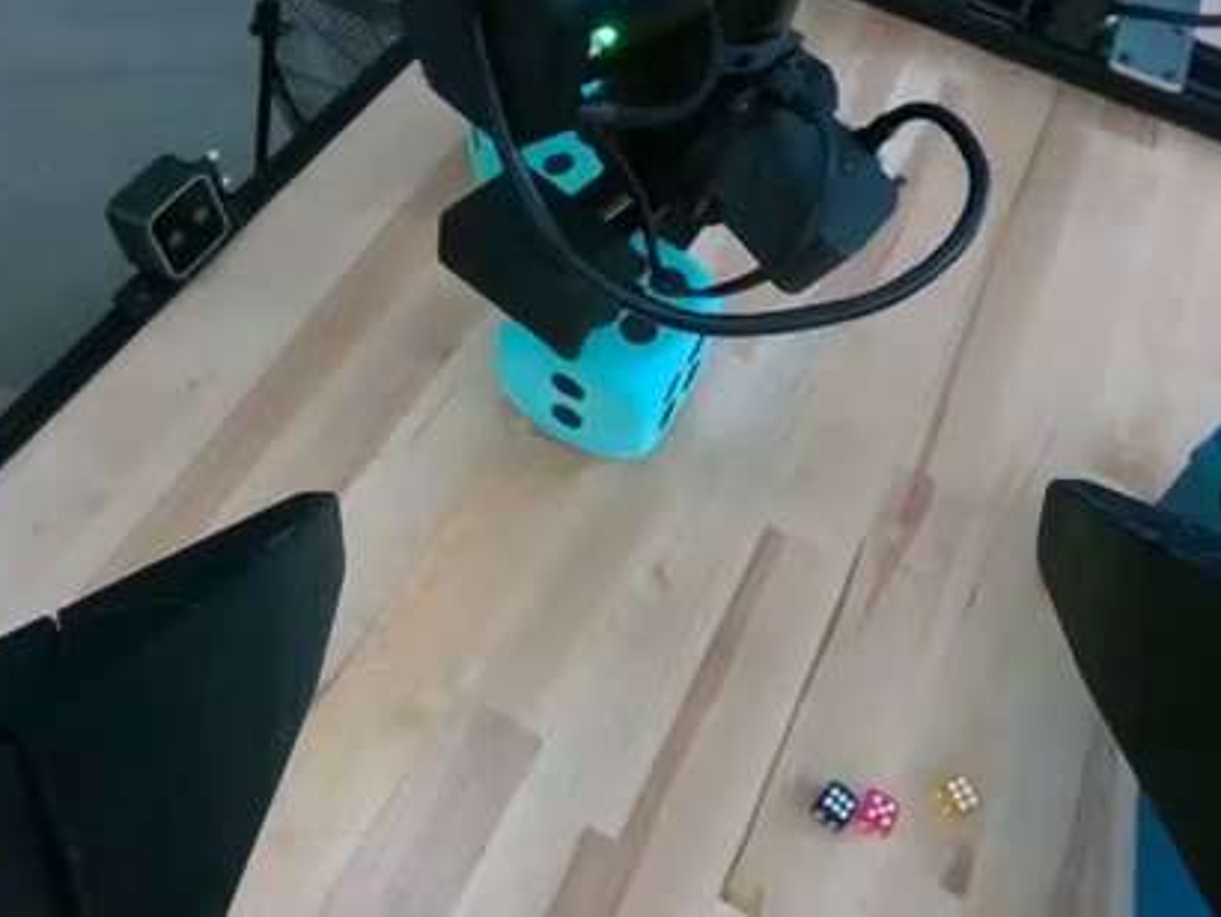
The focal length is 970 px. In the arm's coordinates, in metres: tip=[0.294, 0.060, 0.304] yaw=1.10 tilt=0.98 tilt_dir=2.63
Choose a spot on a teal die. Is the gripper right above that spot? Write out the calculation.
Teal die: pixel (603, 379)
Spot straight below the gripper: (598, 906)
Gap right in the picture ≈ -0.004 m
Gap up in the picture ≈ 0.190 m
Picture right, in the arm's axes = (cos(yaw), sin(yaw)) = (cos(1.10), sin(1.10)) = (0.454, 0.891)
Picture up, in the arm's axes = (-sin(yaw), cos(yaw)) = (-0.891, 0.454)
Move = gap right × picture right + gap up × picture up = -0.004 × (0.454, 0.891) + 0.190 × (-0.891, 0.454) = (-0.171, 0.083) m
New position = tip + move = (0.294, 0.060) + (-0.171, 0.083) = (0.123, 0.143) m
Distance to move = √((-0.171)² + 0.083²) = 0.190 m
Lined up (within 0.02 m)? 0.190 ≥ 0.02, so no
